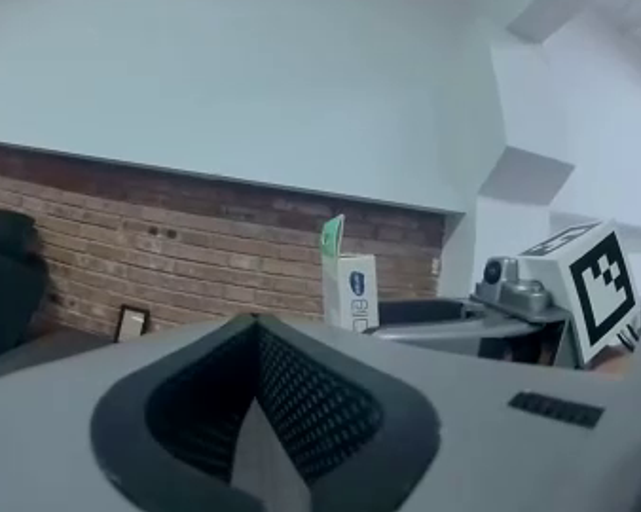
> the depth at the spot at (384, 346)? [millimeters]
About 103 millimeters
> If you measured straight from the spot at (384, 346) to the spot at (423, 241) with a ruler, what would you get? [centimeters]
About 120.0 centimeters
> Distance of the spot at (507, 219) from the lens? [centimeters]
About 108.6 centimeters
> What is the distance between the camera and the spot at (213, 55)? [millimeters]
About 828 millimeters
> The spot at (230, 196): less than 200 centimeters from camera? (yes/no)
Yes
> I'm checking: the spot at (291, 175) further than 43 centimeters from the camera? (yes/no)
Yes
